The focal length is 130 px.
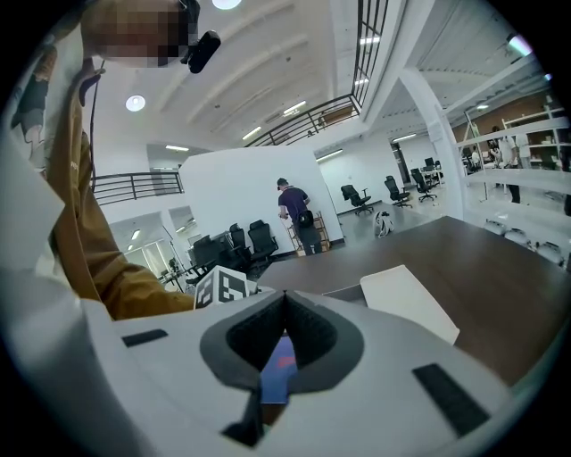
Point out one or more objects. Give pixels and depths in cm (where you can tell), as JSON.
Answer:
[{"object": "standing person", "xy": [293, 210], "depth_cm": 229.3}, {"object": "box", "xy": [406, 303]}]

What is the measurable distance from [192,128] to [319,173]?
20.876ft

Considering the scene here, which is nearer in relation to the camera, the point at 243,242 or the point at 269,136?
the point at 243,242

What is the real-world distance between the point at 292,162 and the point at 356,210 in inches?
133.76

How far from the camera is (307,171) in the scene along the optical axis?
2.602 meters

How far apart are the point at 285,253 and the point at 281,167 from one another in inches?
76.25

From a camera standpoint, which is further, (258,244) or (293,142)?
(293,142)

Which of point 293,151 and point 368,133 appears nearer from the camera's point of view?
point 293,151

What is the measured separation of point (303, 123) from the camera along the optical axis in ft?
12.640

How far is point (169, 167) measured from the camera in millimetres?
4838

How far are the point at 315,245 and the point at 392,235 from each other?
158.3 centimetres

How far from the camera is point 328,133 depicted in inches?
133.70

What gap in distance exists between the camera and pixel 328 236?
274.8 cm

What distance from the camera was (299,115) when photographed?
359.9cm

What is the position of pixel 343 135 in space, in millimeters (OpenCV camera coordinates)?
(1714, -2655, 3299)

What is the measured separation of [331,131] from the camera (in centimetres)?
335.8

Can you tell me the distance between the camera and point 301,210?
2273mm

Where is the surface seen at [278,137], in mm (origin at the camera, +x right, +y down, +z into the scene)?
(-207, -3012, 4049)
